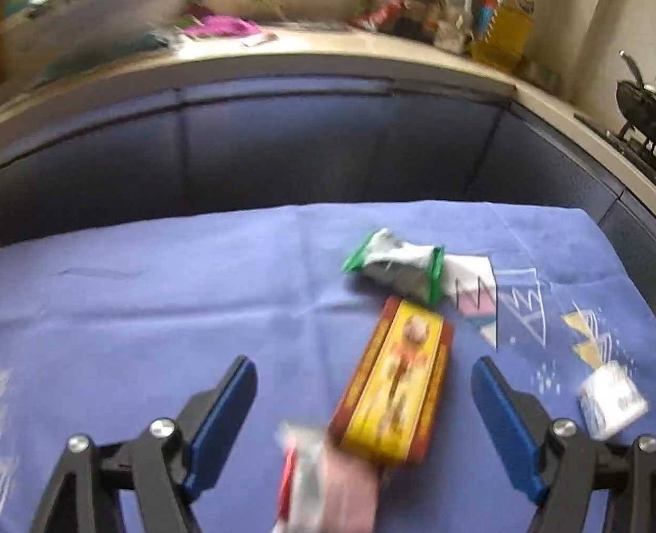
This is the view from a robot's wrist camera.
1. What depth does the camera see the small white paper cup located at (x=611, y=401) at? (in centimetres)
I'd say 16.9 cm.
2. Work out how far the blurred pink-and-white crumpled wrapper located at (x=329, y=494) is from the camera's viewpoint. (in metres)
It's roughly 0.141 m from the lens.
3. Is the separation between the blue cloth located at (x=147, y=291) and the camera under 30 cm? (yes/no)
Yes.
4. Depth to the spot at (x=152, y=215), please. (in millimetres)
Looks like 489 mm.
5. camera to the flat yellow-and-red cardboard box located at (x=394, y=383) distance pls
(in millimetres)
Somewhere near 187 mm.
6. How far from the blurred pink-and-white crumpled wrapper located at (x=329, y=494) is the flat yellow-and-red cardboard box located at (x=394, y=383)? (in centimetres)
Looks like 7.9 cm.
